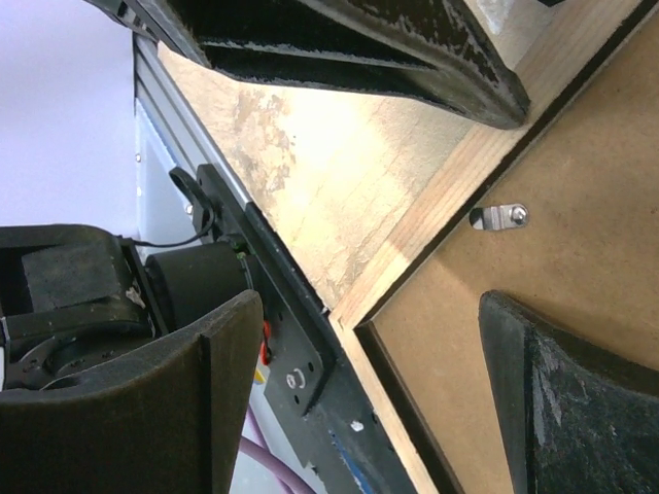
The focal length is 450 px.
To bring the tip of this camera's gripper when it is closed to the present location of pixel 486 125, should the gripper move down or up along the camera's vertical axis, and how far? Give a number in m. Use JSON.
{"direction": "up", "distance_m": 0.051}

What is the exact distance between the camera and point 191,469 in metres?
0.095

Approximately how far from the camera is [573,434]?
0.076 meters

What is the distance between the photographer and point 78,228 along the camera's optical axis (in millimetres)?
265

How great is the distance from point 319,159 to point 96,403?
19.0 centimetres

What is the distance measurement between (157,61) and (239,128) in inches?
7.04

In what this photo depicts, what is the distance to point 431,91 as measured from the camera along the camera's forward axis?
0.109 m

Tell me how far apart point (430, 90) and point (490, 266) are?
2.59 inches

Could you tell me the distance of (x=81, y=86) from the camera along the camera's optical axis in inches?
18.75

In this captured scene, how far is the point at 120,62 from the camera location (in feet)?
1.570

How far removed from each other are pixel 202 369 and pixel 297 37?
73 millimetres

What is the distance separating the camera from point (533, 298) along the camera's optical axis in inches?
5.30

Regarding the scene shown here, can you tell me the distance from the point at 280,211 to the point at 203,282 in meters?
0.065

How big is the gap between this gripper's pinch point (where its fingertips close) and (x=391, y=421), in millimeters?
78

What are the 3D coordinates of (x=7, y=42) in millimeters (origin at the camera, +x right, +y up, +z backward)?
(-279, 178, -422)

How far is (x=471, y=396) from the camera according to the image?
0.166 m

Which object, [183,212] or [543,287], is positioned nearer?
[543,287]

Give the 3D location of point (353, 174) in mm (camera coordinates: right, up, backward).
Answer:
(12, 35, -216)

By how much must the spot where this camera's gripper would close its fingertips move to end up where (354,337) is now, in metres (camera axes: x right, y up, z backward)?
(-0.002, -0.025, -0.062)

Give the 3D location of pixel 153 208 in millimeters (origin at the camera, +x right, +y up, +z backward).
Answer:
(-200, 44, -538)

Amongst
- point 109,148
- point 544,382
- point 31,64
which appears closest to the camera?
point 544,382

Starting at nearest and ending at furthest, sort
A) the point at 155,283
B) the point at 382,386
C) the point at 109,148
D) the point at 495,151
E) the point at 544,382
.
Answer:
the point at 544,382 < the point at 495,151 < the point at 382,386 < the point at 155,283 < the point at 109,148

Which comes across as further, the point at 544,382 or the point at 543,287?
the point at 543,287

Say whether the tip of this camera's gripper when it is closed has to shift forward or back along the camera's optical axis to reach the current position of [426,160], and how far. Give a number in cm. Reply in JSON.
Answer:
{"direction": "forward", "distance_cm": 2.6}

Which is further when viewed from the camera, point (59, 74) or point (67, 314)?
point (59, 74)

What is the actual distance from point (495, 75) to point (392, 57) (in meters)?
0.022

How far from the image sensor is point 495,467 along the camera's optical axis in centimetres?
16.2
